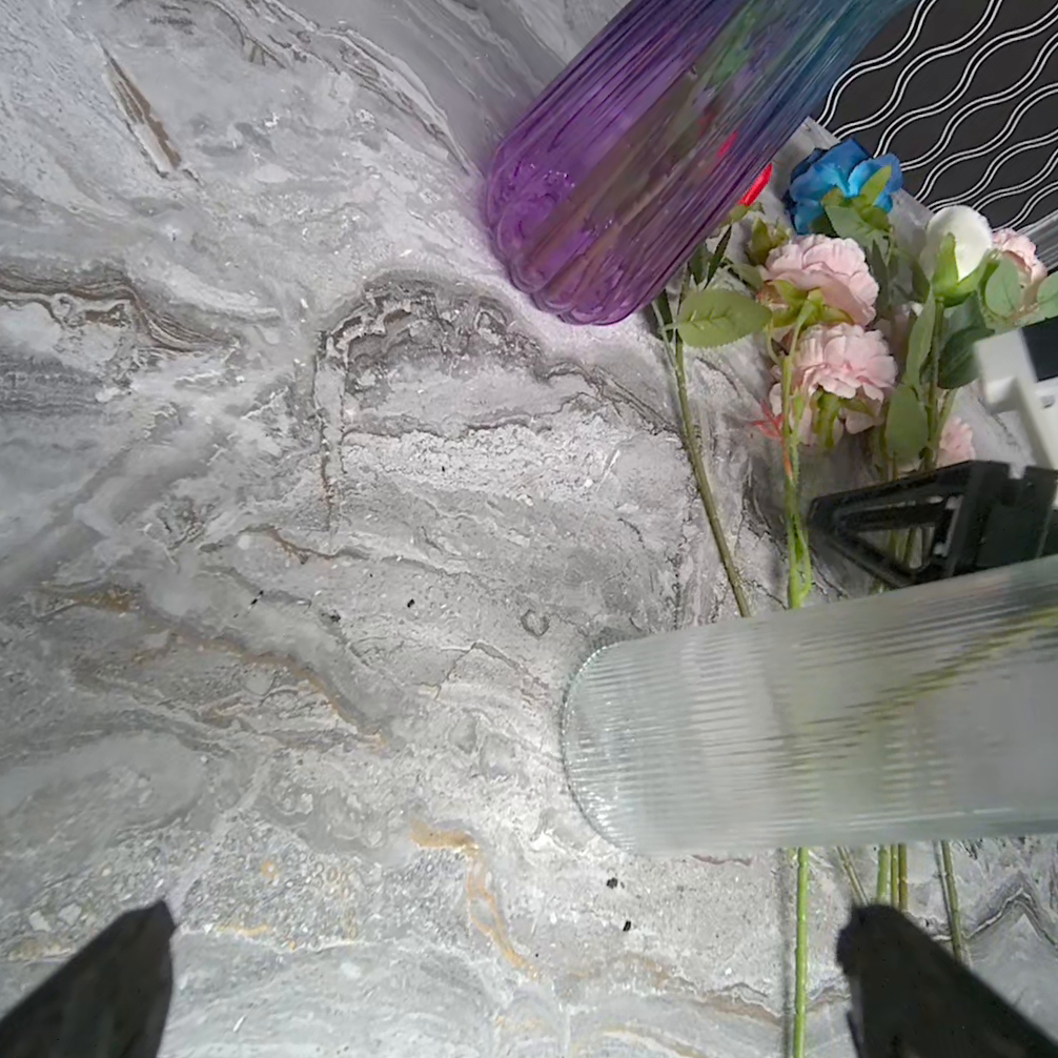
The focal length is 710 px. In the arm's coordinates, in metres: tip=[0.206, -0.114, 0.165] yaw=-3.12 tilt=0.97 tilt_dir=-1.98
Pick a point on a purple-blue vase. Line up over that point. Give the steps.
Purple-blue vase: at (626, 165)
Spot straight below the gripper: (235, 900)
Error right in the image: about 0.103 m
Error up in the image: about 0.263 m
Image right, in the arm's axes = (cos(yaw), sin(yaw)) = (cos(-3.12), sin(-3.12)) = (-1.000, -0.022)
Image up, in the arm's axes = (-sin(yaw), cos(yaw)) = (0.022, -1.000)
Move = error right * image right + error up * image up = 0.103 * (-1.000, -0.022) + 0.263 * (0.022, -1.000) = (-0.097, -0.265) m
Target = tip + move = (0.206, -0.114) + (-0.097, -0.265) = (0.109, -0.379) m
Distance to move = sqrt((-0.097)^2 + (-0.265)^2) = 0.282 m
Lined up already (within 0.02 m)? 0.282 >= 0.02, so no
